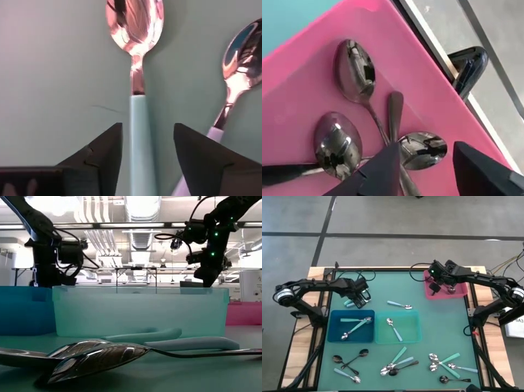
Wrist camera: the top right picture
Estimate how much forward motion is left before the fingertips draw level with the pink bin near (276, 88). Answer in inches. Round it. 3 in.
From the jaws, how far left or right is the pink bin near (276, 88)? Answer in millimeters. Left 115 mm.
